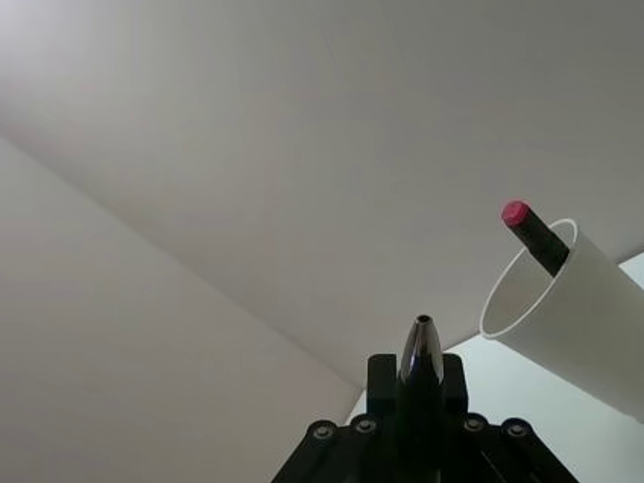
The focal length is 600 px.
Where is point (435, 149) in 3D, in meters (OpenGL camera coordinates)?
(0.102, 0.083, -0.531)

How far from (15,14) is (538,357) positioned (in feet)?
2.421

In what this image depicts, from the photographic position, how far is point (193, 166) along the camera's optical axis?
31.67 inches

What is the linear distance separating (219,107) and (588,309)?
0.478m

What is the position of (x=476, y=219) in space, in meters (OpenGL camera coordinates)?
(0.151, 0.022, -0.575)

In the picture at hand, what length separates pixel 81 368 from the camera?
98.4 centimetres

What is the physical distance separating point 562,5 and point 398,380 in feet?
1.046

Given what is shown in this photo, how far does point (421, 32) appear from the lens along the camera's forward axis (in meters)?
0.446

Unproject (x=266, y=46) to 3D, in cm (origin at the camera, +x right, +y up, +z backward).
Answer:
(-5.0, 17.8, -55.1)

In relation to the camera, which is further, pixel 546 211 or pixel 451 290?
pixel 451 290

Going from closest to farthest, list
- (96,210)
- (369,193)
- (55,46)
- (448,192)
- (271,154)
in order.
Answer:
(448,192) < (369,193) < (271,154) < (55,46) < (96,210)

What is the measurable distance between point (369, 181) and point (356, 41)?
167 mm

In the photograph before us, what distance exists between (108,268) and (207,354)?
0.225 metres

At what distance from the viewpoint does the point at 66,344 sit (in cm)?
99.0

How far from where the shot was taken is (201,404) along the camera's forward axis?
1024 mm

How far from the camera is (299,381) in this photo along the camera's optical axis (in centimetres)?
109.6

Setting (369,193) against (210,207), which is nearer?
(369,193)

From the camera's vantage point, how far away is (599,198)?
0.472 m

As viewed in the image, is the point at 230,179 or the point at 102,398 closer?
the point at 230,179

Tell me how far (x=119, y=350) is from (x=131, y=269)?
0.466 feet

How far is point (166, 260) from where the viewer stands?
1096 millimetres

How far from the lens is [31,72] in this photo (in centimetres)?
85.0

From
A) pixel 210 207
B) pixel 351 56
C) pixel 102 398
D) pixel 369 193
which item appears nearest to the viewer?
pixel 351 56
